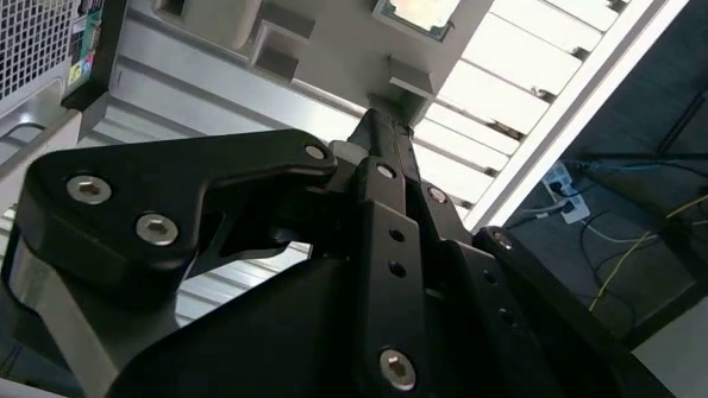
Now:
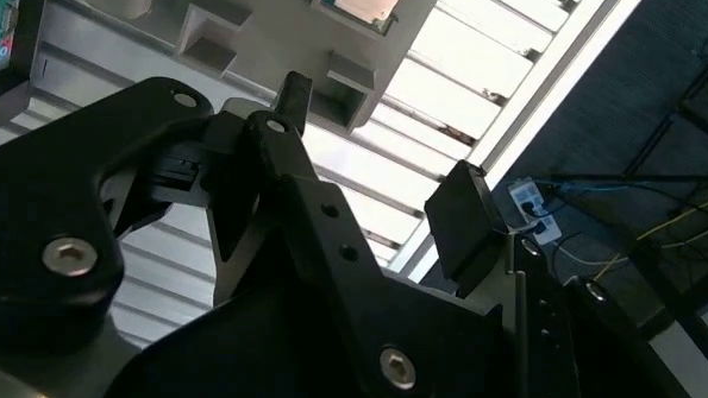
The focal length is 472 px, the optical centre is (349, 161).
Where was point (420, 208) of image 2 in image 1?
[469, 199]
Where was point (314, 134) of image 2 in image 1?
hidden
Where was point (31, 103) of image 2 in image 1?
[108, 112]
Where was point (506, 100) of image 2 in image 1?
[554, 97]
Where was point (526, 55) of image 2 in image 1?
[575, 53]
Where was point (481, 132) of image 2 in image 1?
[529, 127]
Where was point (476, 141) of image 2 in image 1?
[524, 136]
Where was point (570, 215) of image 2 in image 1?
[599, 194]
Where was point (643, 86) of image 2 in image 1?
[675, 63]
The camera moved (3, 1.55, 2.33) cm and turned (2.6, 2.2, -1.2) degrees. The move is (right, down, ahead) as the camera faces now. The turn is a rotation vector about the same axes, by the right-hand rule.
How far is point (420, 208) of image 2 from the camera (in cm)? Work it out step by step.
Same point in image 1: (469, 199)
Lens distortion: small
Corrected for the turn = (469, 199) rotated by (-2.6, -2.2, 1.2) degrees = (449, 223)
Disparity in x = 449 − 420 = 29 px
Pixels from centre = 449 − 349 = 100 px
Depth = (focal length × move right − pixels from centre × move ahead) ÷ disparity = (472 × 3 − 100 × 2.33) ÷ 29 = (1416 − 233) ÷ 29 = 1183 ÷ 29 = 40.8 cm
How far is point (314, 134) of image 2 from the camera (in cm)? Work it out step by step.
Same point in image 1: hidden, so can't triangulate
Depth ≈ 37.3 cm
